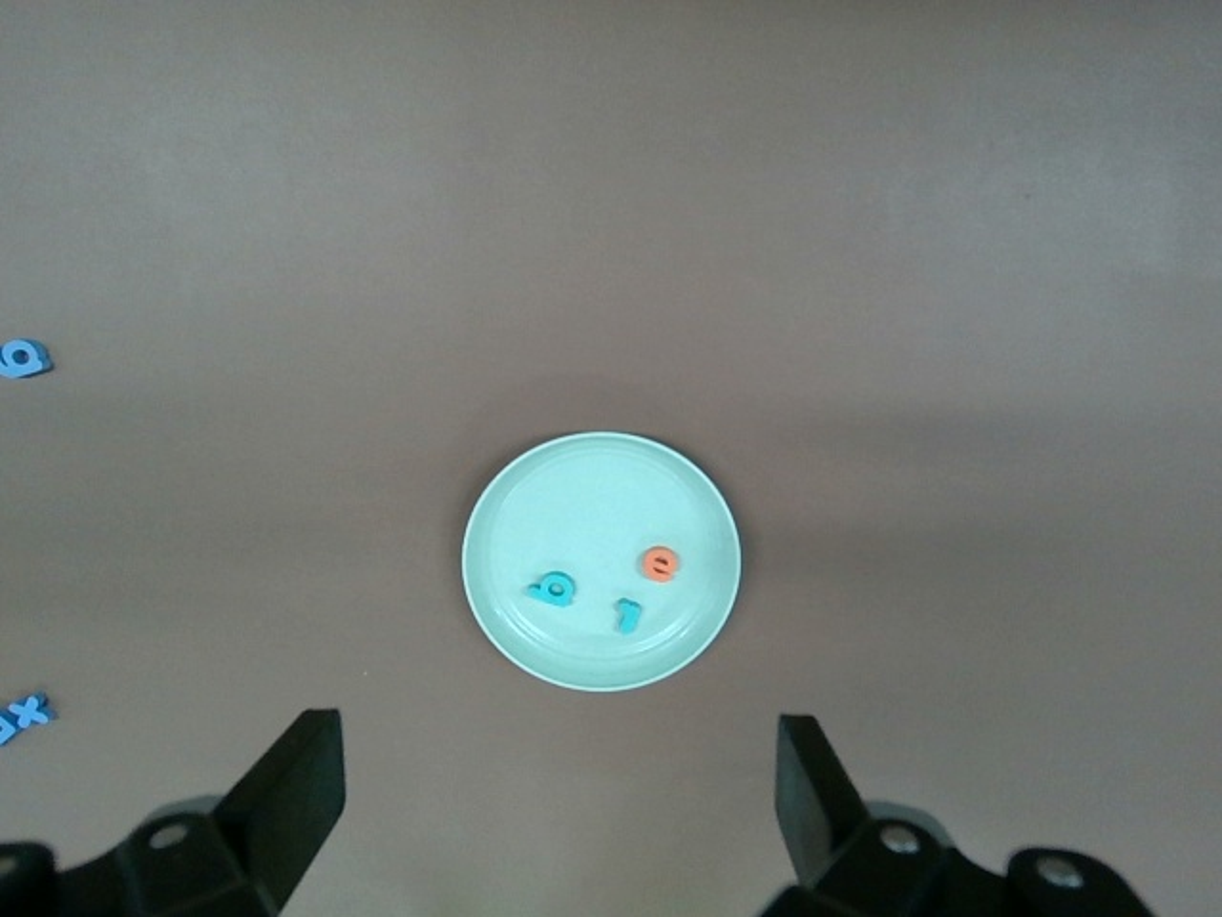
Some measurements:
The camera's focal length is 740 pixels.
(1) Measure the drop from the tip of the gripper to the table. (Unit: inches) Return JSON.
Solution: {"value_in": 15}
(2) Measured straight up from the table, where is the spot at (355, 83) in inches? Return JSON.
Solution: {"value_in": 0}
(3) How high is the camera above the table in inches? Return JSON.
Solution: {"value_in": 20}
